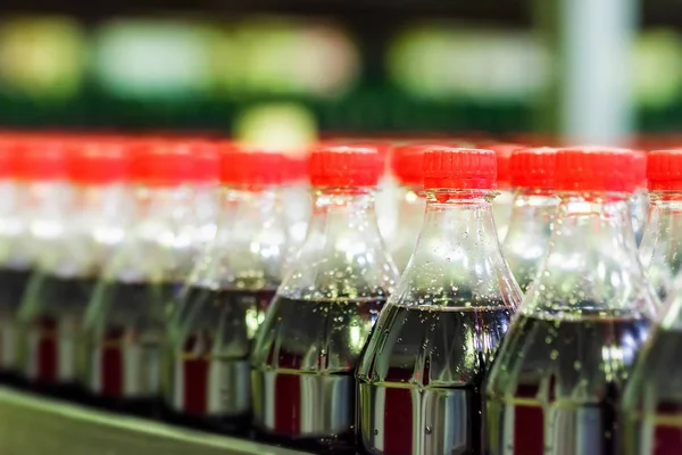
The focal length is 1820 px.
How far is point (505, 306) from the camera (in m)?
0.728
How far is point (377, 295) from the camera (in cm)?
77.1
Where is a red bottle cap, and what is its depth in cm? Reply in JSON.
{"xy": [596, 170], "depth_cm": 67.3}
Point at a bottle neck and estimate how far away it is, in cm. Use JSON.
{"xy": [591, 262], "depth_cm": 68.9}
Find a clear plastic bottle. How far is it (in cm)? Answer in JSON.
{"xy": [324, 309], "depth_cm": 76.3}
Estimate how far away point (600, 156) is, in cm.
67.2
